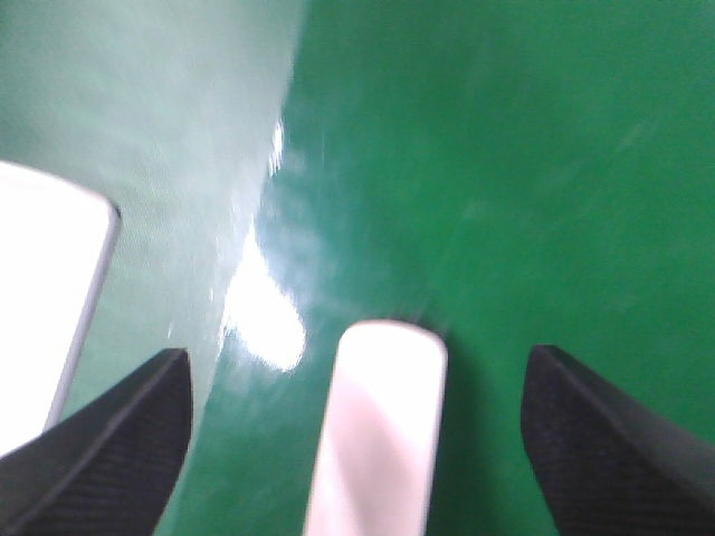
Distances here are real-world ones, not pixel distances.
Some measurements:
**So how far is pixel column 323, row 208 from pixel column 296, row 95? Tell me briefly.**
About 5.9 cm apart.

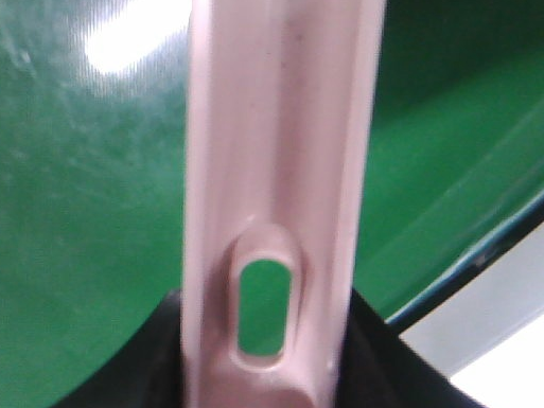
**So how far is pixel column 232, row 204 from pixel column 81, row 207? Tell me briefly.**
About 12.1 cm apart.

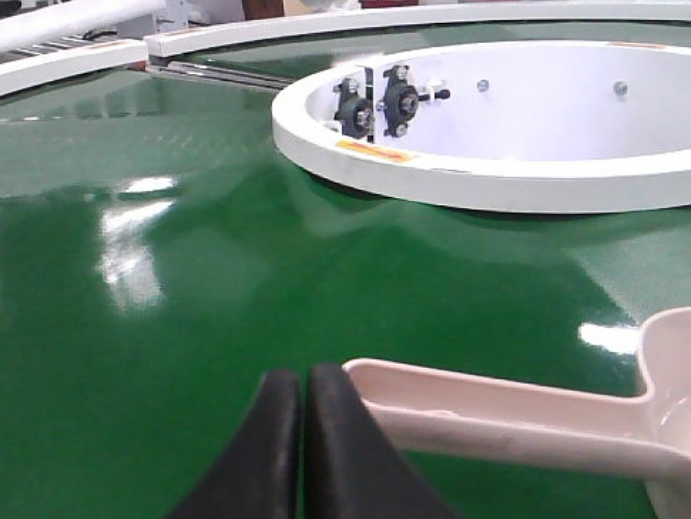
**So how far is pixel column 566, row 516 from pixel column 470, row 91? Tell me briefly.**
About 89.4 cm apart.

